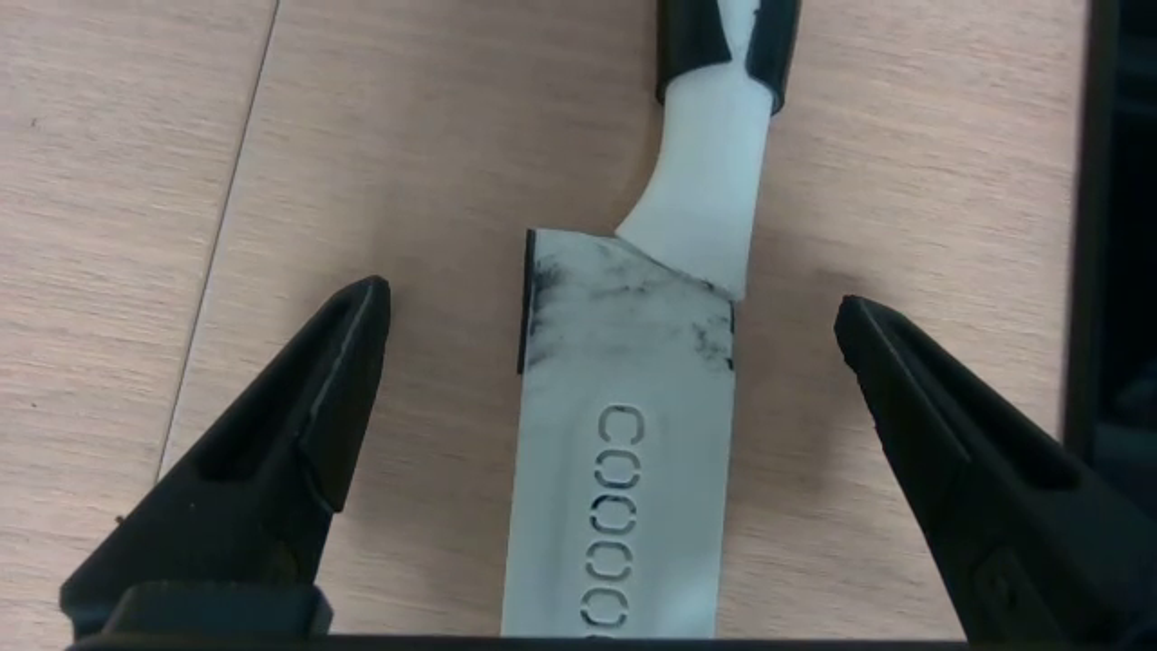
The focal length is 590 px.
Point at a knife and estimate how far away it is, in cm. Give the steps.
Location: (633, 295)
Endpoints: (525, 300), (732, 328)
Size in pixels = √((732 − 525)² + (328 − 300)²) = 209 px
Physical size ≈ 4.4 cm
Distance = focal length × physical size / size in pixels = 590 × 4.4 / 209 = 12.4 cm
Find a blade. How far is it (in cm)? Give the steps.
Location: (628, 377)
Endpoints: (519, 432), (728, 446)
Size in pixels = √((728 − 519)² + (446 − 432)²) = 209 px
Physical size ≈ 4.3 cm
Distance = focal length × physical size / size in pixels = 590 × 4.3 / 209 = 12.1 cm
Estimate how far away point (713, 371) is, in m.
0.122
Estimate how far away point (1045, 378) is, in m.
0.142
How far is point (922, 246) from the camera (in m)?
0.146
